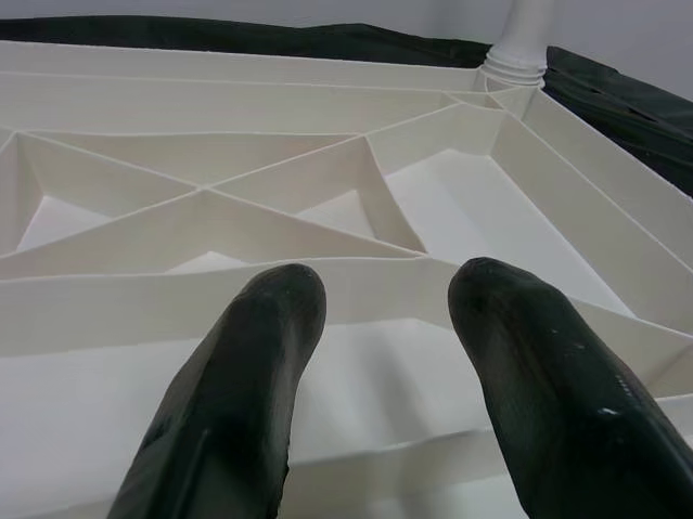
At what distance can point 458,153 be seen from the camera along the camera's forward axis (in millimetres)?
310

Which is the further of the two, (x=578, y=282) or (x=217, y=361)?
(x=578, y=282)

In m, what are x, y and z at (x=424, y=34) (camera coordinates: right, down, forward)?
(0.088, -0.254, 0.479)

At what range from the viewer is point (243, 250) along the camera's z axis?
19.7 cm

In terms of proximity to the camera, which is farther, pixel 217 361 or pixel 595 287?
pixel 595 287

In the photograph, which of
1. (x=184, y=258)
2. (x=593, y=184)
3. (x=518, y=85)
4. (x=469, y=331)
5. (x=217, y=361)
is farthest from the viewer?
(x=518, y=85)

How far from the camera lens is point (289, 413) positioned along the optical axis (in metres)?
0.073

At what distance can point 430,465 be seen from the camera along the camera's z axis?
0.116 m

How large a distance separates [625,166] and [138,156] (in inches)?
11.06

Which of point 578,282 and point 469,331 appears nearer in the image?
point 469,331

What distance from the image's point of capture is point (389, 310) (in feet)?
0.591

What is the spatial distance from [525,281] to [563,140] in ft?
0.871

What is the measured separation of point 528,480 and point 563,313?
27 mm

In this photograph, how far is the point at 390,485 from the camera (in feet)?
0.388

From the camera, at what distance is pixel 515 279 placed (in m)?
0.080

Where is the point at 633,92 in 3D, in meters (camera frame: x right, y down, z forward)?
(0.317, -0.184, 0.467)

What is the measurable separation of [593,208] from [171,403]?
0.245 metres

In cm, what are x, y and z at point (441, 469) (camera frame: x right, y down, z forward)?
(2.7, 5.9, 12.0)

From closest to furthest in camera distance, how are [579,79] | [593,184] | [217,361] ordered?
1. [217,361]
2. [593,184]
3. [579,79]

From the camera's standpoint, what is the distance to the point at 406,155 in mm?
278

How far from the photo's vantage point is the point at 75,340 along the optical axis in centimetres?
15.1

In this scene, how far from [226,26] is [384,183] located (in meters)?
0.266

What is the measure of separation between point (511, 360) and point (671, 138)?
41.0 centimetres
